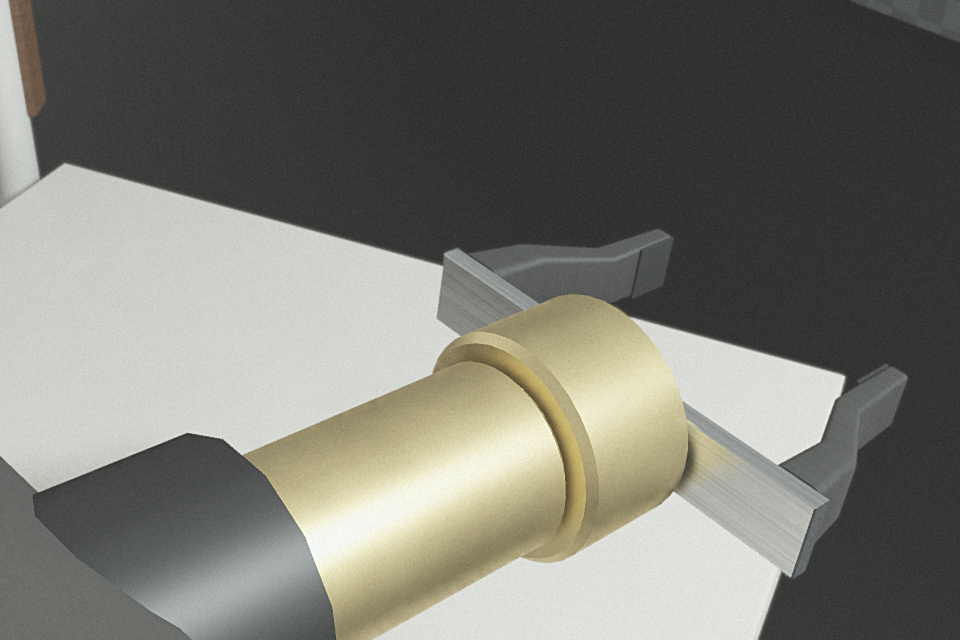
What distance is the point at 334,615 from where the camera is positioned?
0.948 feet

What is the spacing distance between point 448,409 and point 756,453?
0.262ft

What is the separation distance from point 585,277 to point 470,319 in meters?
0.040

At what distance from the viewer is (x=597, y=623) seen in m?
0.606

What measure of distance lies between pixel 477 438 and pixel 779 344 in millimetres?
1676

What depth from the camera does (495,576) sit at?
62.6 cm

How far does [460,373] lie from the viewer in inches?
13.21

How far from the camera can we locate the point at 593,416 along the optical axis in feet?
1.081

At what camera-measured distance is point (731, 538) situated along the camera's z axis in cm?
65.2

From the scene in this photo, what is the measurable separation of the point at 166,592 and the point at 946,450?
1649mm

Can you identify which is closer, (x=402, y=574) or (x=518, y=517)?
(x=402, y=574)

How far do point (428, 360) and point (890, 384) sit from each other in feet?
1.307

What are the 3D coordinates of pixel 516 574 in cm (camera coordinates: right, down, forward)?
(1.6, 11.5, 62.8)

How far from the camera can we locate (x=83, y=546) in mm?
258

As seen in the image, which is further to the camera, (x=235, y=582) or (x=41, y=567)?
(x=235, y=582)

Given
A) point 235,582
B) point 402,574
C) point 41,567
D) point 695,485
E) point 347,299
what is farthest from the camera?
point 347,299

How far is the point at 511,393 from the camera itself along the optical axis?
330mm

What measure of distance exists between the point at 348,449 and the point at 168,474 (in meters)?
0.043

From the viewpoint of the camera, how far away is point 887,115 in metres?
2.531

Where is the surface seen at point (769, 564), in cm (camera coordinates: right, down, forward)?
(13.3, 11.3, 64.0)

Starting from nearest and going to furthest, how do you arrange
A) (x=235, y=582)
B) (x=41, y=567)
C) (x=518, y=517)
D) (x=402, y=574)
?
1. (x=41, y=567)
2. (x=235, y=582)
3. (x=402, y=574)
4. (x=518, y=517)

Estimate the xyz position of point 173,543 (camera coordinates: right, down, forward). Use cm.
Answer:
(-5.8, 4.2, 26.4)

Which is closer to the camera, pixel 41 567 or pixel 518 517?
pixel 41 567
